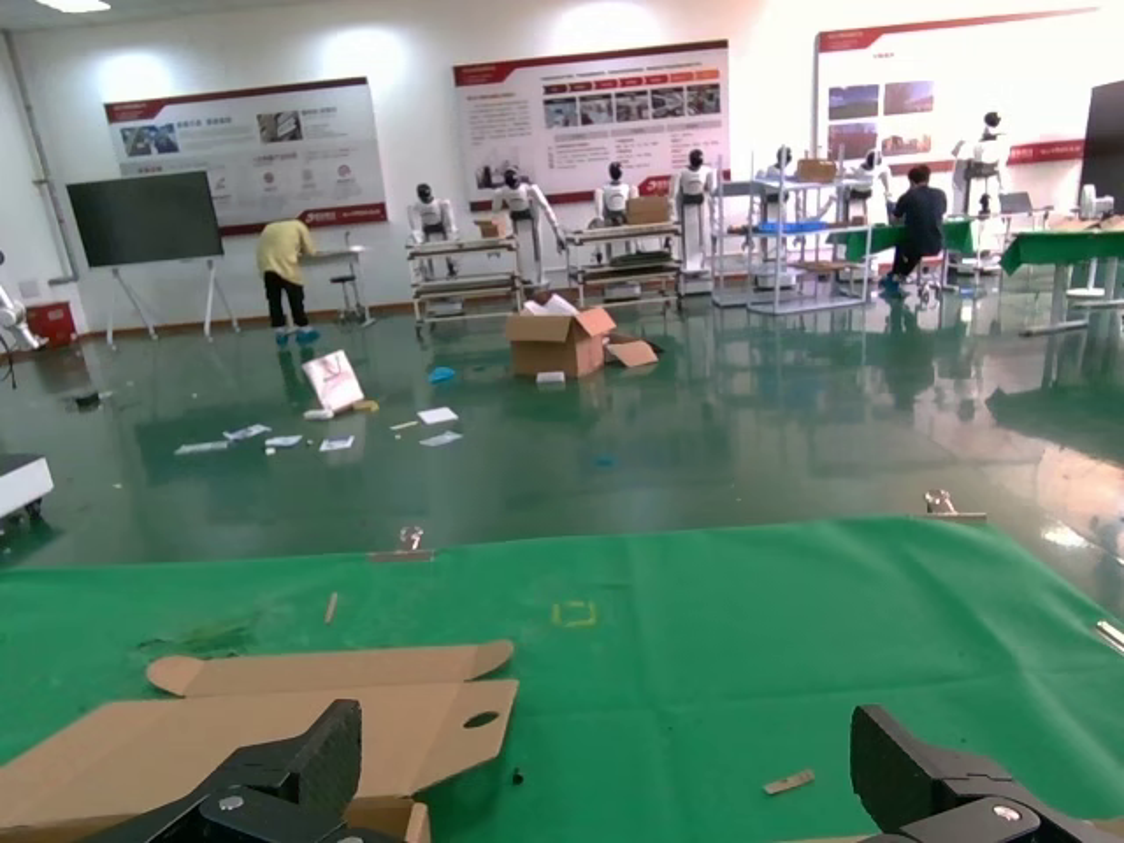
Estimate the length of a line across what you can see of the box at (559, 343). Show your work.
Actual size ~ 63.3 cm
Opposite edges: (512, 347), (603, 341)
Size in pixels = sqrt((603 - 512)**2 + (347 - 341)**2) = 91 px
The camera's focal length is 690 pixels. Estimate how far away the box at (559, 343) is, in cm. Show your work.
Depth = focal length * actual size / size in pixels = 690 * 63.3 / 91 = 480.0 cm
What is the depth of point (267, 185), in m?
6.137
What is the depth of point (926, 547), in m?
0.680
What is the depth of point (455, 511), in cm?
288.7
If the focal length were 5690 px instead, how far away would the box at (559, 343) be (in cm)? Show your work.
Depth = focal length * actual size / size in pixels = 5690 * 63.3 / 91 = 3958.0 cm
